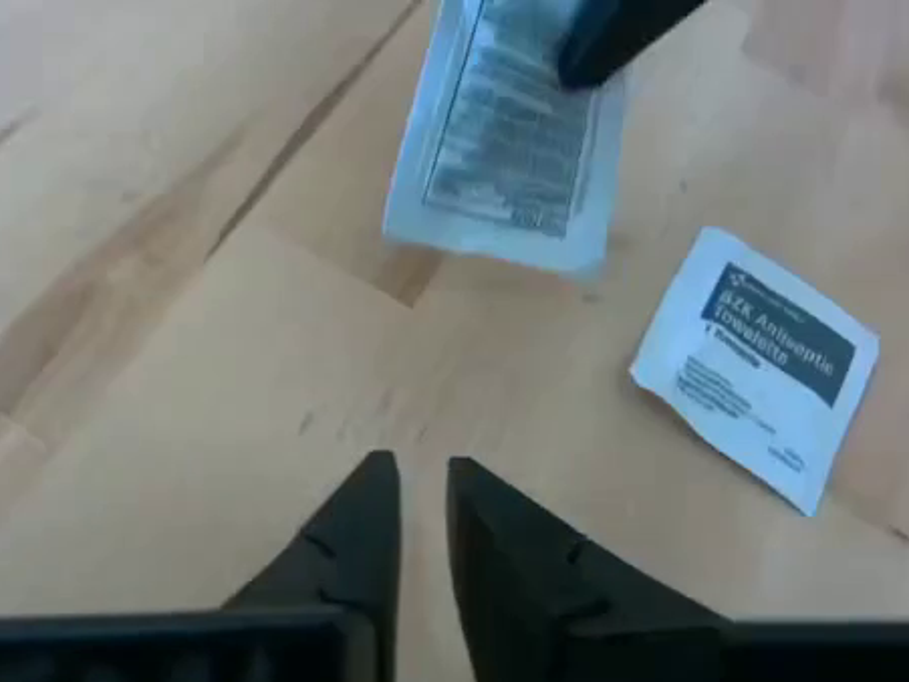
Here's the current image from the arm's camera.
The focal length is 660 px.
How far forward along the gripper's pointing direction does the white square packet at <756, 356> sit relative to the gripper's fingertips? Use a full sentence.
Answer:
The approach depth from the fingertips to the white square packet at <756, 356> is about 0.049 m.
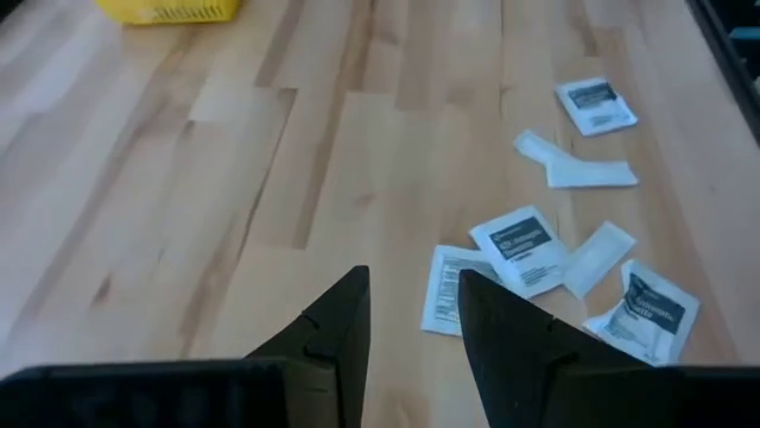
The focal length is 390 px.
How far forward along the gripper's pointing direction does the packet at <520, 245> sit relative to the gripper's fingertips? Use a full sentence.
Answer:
The approach depth from the fingertips to the packet at <520, 245> is about 0.129 m.
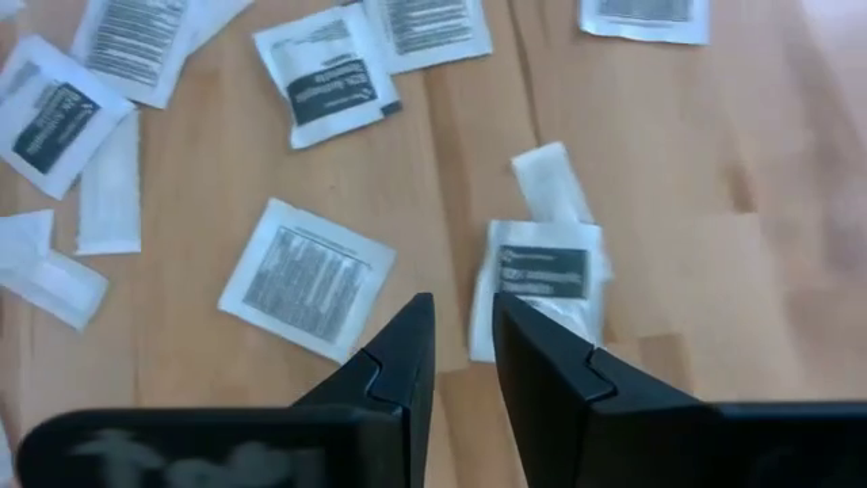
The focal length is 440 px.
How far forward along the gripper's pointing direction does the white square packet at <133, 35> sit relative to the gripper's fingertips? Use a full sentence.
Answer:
The approach depth from the fingertips to the white square packet at <133, 35> is about 0.117 m.
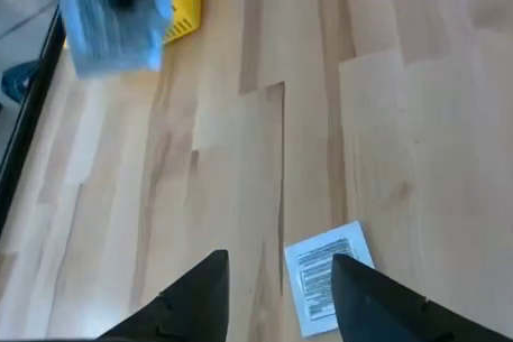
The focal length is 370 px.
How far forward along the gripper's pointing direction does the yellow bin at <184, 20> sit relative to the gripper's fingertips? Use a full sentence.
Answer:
The approach depth from the fingertips to the yellow bin at <184, 20> is about 0.301 m.
